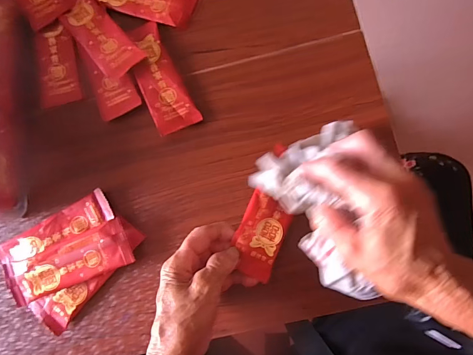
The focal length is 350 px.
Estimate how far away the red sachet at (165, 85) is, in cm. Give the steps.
Opposite edges: (134, 29), (183, 129)
Actual span ≈ 12.4 cm
Apparent span = √((183 − 134)² + (129 − 29)²) = 111 px
Distance = focal length × actual span / apparent span = 350 × 12.4 / 111 = 39.1 cm
